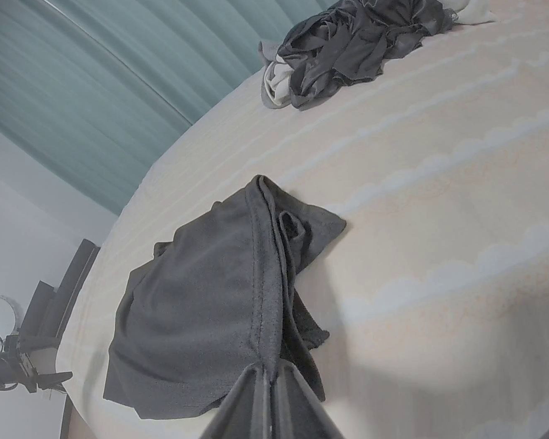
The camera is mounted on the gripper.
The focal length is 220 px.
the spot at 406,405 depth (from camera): 63 mm
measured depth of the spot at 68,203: 1844 mm
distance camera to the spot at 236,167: 332 mm
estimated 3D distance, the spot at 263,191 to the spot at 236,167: 177 mm
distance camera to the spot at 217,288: 151 mm
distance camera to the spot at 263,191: 172 mm
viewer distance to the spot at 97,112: 1413 mm
